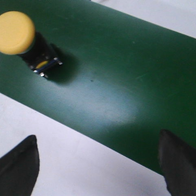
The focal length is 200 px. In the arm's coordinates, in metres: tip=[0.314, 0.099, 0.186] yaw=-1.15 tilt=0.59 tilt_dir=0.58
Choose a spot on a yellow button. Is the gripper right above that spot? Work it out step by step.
Yellow button: at (12, 33)
Spot straight below the gripper: (111, 143)
Gap right in the image: about -0.070 m
Gap up in the image: about 0.088 m
Image right, in the arm's axes = (cos(yaw), sin(yaw)) = (cos(-1.15), sin(-1.15)) = (0.408, -0.913)
Image up, in the arm's axes = (-sin(yaw), cos(yaw)) = (0.913, 0.408)
Move = gap right * image right + gap up * image up = -0.070 * (0.408, -0.913) + 0.088 * (0.913, 0.408) = (0.052, 0.100) m
New position = tip + move = (0.314, 0.099) + (0.052, 0.100) = (0.366, 0.199) m
Length of the move = sqrt(0.052^2 + 0.100^2) = 0.113 m
Lined up (within 0.02 m)? 0.113 >= 0.02, so no
